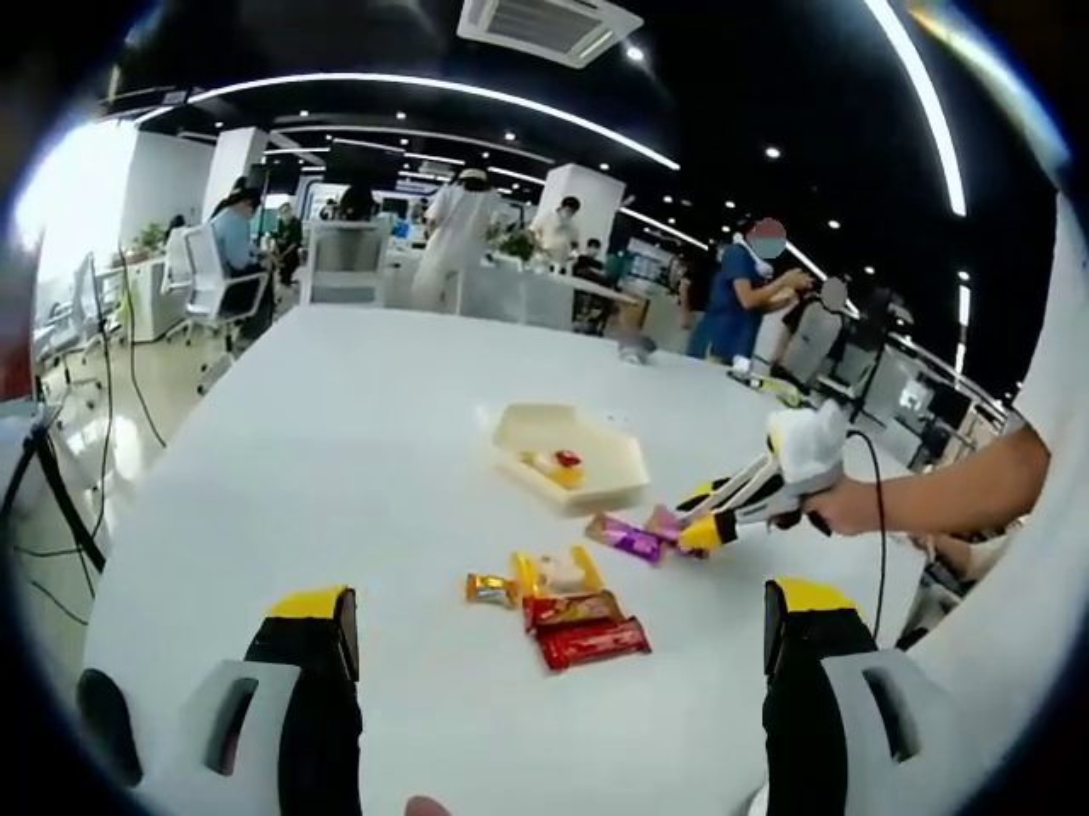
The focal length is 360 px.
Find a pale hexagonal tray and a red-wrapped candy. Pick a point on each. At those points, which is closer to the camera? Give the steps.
Pale hexagonal tray: at (531, 425), depth ~ 51.7 cm
Red-wrapped candy: at (569, 646), depth ~ 23.0 cm
Comparison: 23.0 < 51.7
Closer to the camera: red-wrapped candy
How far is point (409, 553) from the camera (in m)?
0.28
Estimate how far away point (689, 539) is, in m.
0.33
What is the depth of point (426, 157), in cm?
486.6
